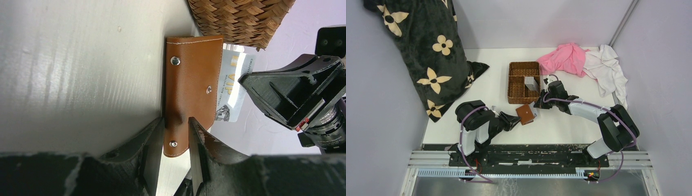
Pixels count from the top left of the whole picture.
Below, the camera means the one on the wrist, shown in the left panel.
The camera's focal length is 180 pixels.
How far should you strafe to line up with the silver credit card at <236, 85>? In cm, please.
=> right by 7.6 centimetres
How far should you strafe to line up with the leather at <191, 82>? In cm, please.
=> right by 1.5 centimetres
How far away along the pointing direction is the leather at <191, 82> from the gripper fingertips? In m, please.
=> ~0.023 metres
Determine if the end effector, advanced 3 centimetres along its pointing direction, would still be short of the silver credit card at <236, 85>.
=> yep
